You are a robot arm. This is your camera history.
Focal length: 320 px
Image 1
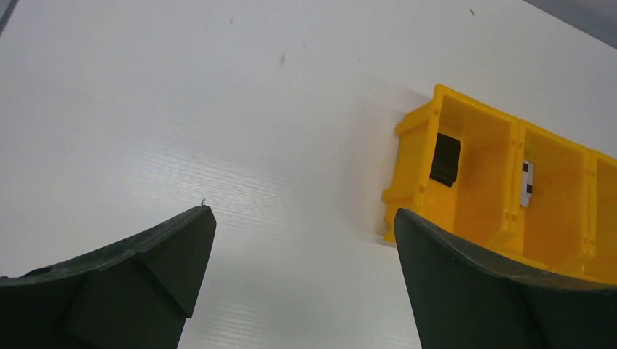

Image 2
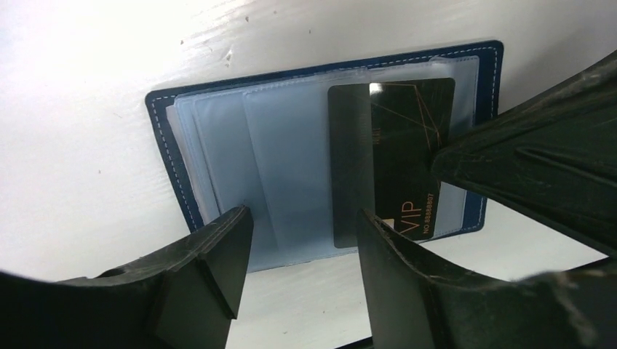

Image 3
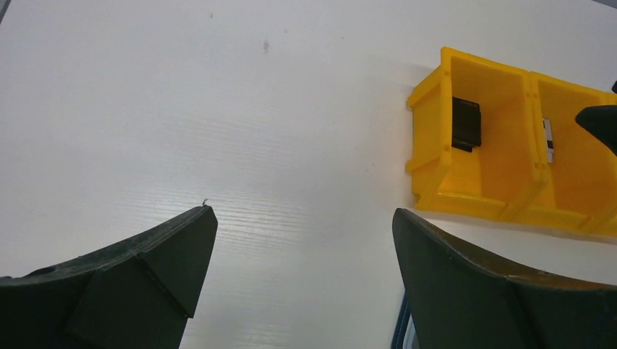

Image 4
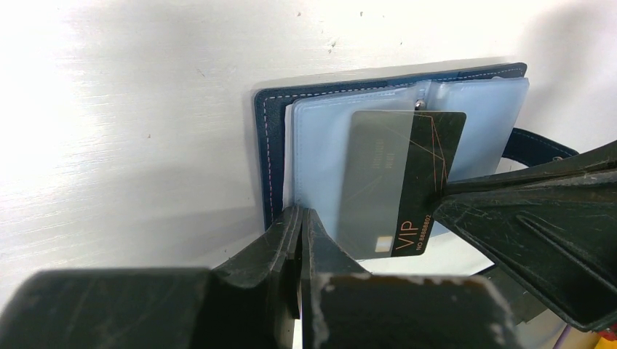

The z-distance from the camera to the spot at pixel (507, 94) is sixteen centimetres.
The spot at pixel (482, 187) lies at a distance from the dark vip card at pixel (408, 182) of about four centimetres.
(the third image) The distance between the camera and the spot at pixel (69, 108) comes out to thirty-one centimetres.
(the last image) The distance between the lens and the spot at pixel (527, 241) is fourteen centimetres.
